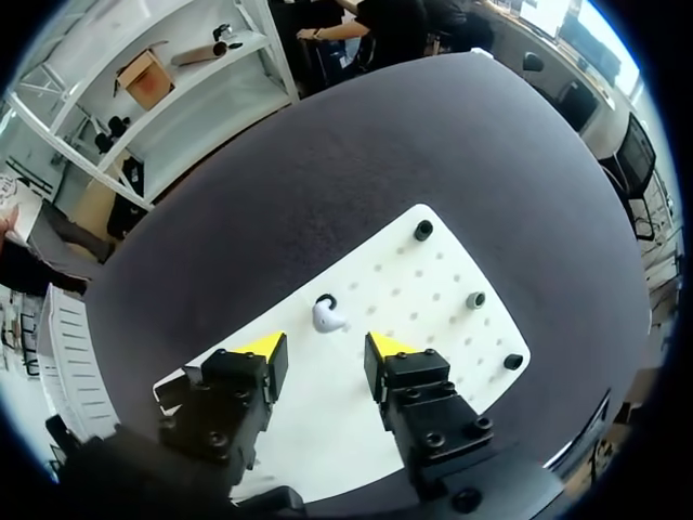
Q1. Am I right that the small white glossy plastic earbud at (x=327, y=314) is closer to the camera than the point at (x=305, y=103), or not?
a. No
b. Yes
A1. b.

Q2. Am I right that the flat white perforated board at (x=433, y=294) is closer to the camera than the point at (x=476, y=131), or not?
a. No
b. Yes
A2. b.

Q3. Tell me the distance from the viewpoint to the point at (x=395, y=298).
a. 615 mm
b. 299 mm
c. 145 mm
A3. c.

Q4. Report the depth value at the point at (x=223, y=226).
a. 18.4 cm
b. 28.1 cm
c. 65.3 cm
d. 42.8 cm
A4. a.

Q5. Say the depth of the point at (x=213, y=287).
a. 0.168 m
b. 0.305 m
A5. a.

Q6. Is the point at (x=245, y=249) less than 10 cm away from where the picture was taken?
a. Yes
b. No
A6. b.

